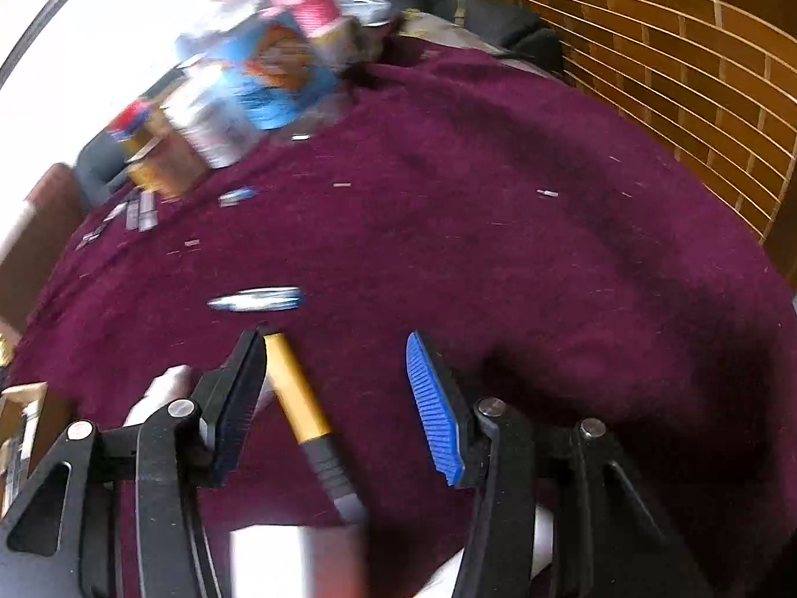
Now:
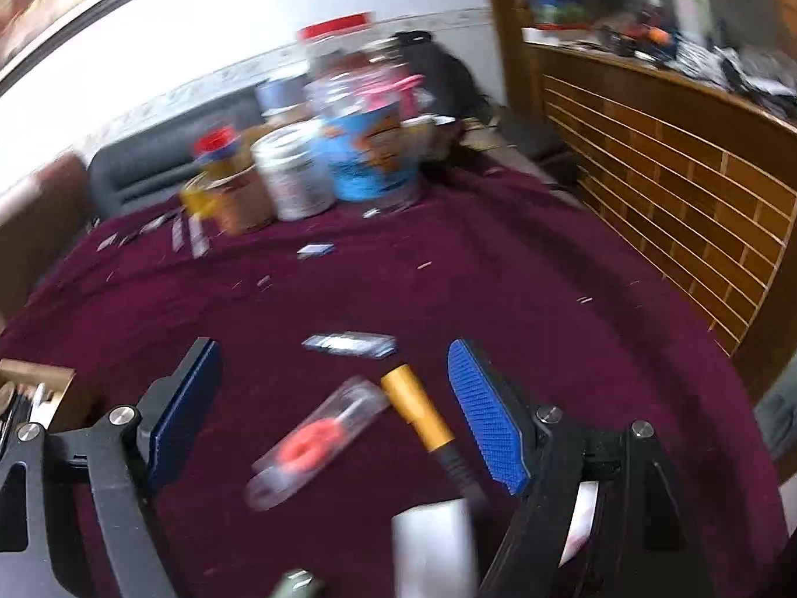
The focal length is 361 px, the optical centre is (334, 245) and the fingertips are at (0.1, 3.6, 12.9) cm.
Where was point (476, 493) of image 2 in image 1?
[354, 505]
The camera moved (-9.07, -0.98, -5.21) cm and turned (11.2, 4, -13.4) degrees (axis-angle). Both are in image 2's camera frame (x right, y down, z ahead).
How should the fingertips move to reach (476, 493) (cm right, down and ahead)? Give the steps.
In image 1: (354, 505)
Lens distortion: too large to triangulate
Estimated depth ≈ 15.0 cm
Right of the camera ≈ 7.7 cm
Down from the camera ≈ 13.4 cm
From the fingertips = (right, down, depth) - fingertips = (7.7, 13.4, 15.0) - (0.1, 3.6, 12.9) = (7.6, 9.8, 2.1) cm
Between the fingers? no
